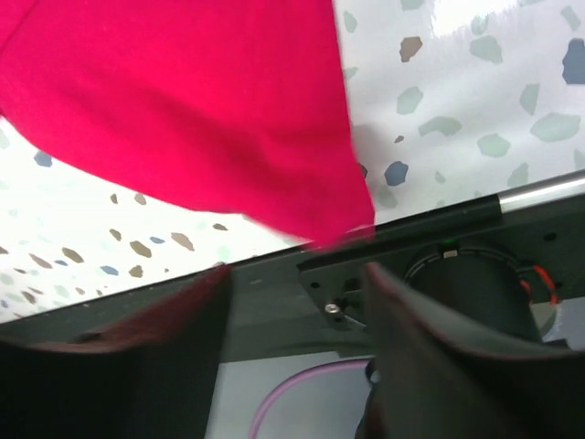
### Give me the range from the camera to point (399, 108). I need it in cm. Answer in JSON.
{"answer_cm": 17.3}

### Between point (63, 316) and point (399, 108), how far is it (cm)? Answer in JSON.
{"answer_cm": 38.1}

### Estimate how far from the lens point (107, 256) is. I need it in cm. Answer in JSON.
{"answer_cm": 29.1}

### Camera-wise, point (441, 312) or point (63, 316), which is closer? Answer in JSON.
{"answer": "point (441, 312)"}

### What distance is point (508, 251) from the camera at (cm)? Answer in JSON.
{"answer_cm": 20.7}

### Hey, which is nearer the camera, point (421, 149) or point (248, 362)? Answer in JSON.
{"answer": "point (421, 149)"}

